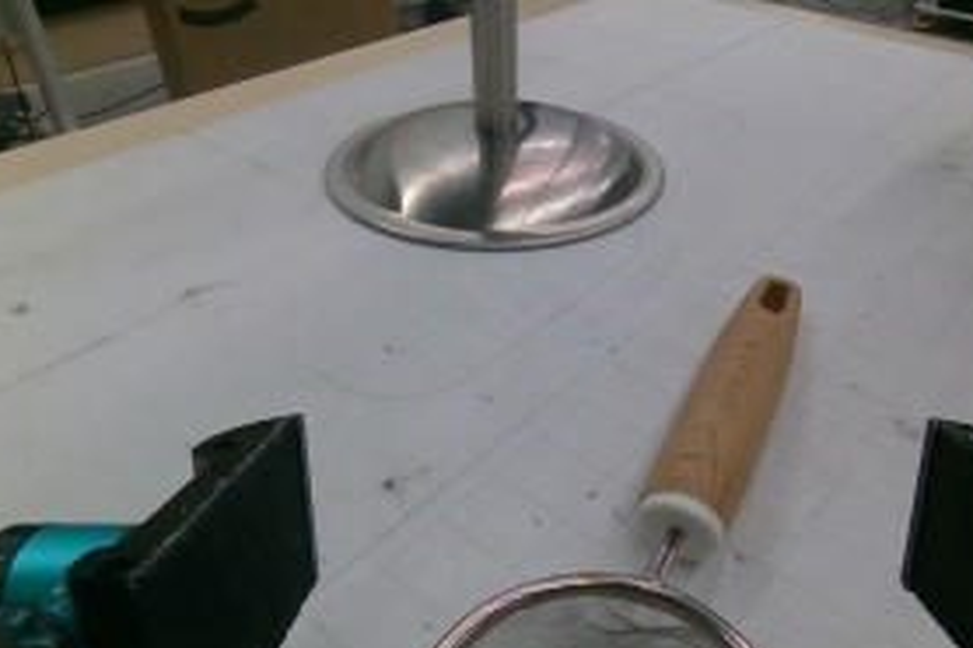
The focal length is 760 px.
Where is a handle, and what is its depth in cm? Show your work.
Pixel: (722, 422)
Endpoints: (689, 396), (765, 430)
Size in the image = √((765 − 689)² + (430 − 396)²) = 83 px
Actual size ≈ 2.2 cm
Depth = focal length × actual size / size in the image = 760 × 2.2 / 83 = 20.1 cm
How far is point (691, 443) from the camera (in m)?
0.186
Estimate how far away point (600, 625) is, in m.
0.171
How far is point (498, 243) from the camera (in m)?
0.288
